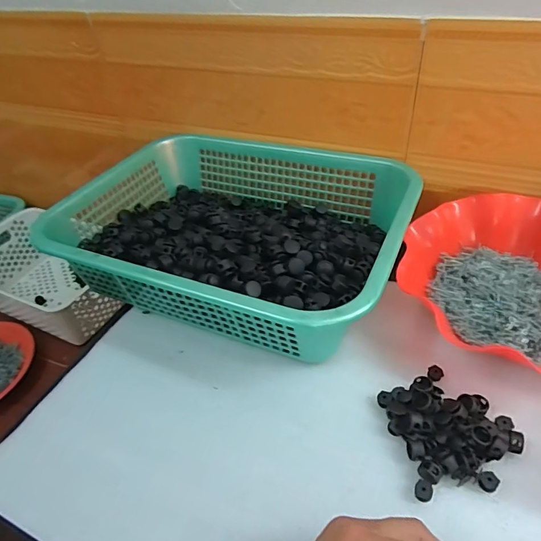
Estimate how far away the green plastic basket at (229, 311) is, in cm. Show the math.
Edge pixels: (53, 206), (372, 309)
Physical size ≈ 40.3 cm
Size in the image = √((372 - 53)² + (309 - 206)²) = 335 px
Focal length ≈ 420 px
Depth = focal length × physical size / size in the image = 420 × 40.3 / 335 = 50.5 cm
